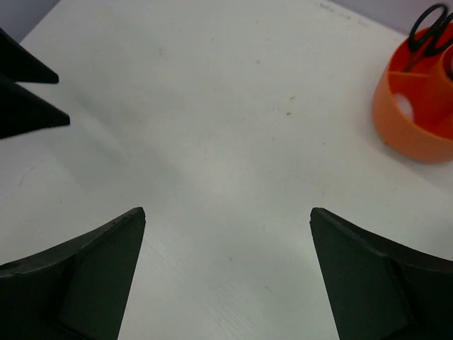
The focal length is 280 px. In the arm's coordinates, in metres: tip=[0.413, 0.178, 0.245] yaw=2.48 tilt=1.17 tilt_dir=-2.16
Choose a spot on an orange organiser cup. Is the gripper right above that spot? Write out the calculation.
Orange organiser cup: pixel (423, 137)
Going straight down, the gripper lands at: (261, 246)
Gap right in the image ≈ 0.188 m
Gap up in the image ≈ 0.103 m
Image right, in the arm's axes = (cos(yaw), sin(yaw)) = (cos(2.48), sin(2.48)) = (-0.789, 0.614)
Image up, in the arm's axes = (-sin(yaw), cos(yaw)) = (-0.614, -0.789)
Move = gap right × image right + gap up × image up = 0.188 × (-0.789, 0.614) + 0.103 × (-0.614, -0.789) = (-0.212, 0.034) m
Target = tip + move = (0.413, 0.178) + (-0.212, 0.034) = (0.201, 0.212) m
Length of the move = √((-0.212)² + 0.034²) = 0.215 m
Lined up (within 0.02 m)? 0.215 ≥ 0.02, so no
